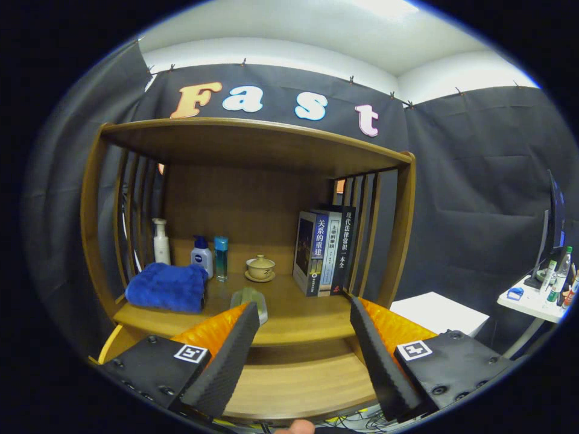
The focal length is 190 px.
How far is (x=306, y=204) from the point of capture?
2.079 ft

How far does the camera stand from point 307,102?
2.921 ft

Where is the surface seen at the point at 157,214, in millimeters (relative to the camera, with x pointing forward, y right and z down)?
(505, -418, -9)

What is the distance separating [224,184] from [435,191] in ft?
3.834

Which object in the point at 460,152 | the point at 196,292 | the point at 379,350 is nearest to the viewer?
the point at 379,350

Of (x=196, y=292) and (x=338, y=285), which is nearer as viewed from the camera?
(x=196, y=292)

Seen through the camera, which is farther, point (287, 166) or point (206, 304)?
point (287, 166)

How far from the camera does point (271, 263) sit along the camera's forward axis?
56.2 centimetres

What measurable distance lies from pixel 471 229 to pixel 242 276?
119.5 centimetres

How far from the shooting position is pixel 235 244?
23.57 inches

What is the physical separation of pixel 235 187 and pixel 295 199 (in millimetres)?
199

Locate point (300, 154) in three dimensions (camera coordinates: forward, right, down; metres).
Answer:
(0.382, 0.021, -0.149)

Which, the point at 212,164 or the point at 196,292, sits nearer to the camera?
the point at 196,292

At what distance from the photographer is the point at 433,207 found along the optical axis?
38.03 inches

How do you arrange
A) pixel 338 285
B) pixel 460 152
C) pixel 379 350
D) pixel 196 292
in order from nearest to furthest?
pixel 379 350, pixel 196 292, pixel 338 285, pixel 460 152

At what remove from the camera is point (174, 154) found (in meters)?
0.409

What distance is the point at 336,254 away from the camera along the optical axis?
471 mm

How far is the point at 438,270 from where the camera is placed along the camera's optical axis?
2.985ft

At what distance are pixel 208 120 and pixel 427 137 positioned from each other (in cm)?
134.1

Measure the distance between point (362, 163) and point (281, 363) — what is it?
53.5 centimetres

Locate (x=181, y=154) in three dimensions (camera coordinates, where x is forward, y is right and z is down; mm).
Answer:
(416, -278, -181)

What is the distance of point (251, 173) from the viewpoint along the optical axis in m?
0.592

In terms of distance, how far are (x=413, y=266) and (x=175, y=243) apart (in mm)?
1316
